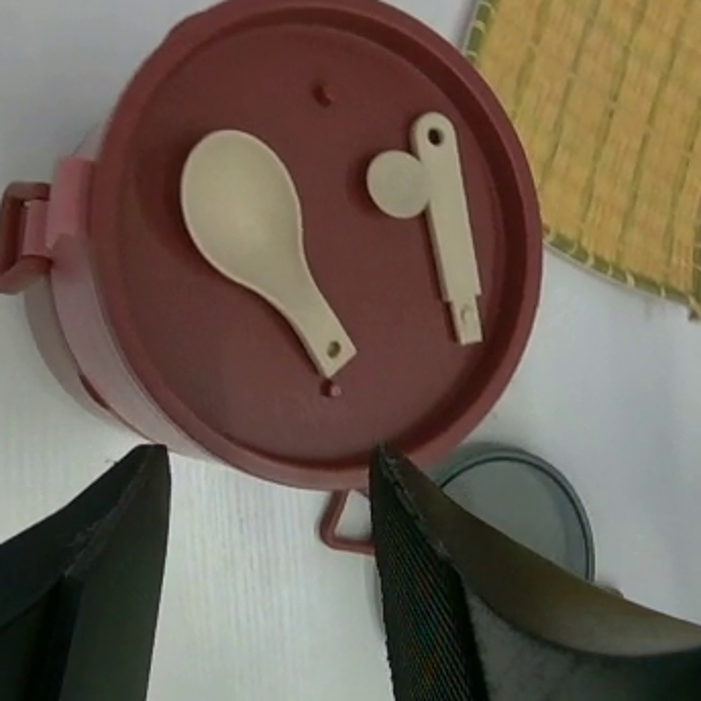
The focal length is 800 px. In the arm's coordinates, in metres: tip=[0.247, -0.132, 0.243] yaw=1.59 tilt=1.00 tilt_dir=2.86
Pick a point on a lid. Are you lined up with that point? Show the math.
Lid: pixel (327, 74)
Going straight down, the gripper lands at: (57, 429)
Offset right in the image ≈ 0.050 m
Offset up in the image ≈ 0.110 m
Image right, in the arm's axes = (cos(yaw), sin(yaw)) = (cos(1.59), sin(1.59)) = (-0.019, 1.000)
Image up, in the arm's axes = (-sin(yaw), cos(yaw)) = (-1.000, -0.019)
Move = offset right · image right + offset up · image up = 0.050 · (-0.019, 1.000) + 0.110 · (-1.000, -0.019) = (-0.111, 0.048) m
New position = tip + move = (0.247, -0.132) + (-0.111, 0.048) = (0.136, -0.084) m
Distance to move = √((-0.111)² + 0.048²) = 0.121 m
Lined up (within 0.02 m)? 0.121 ≥ 0.02, so no
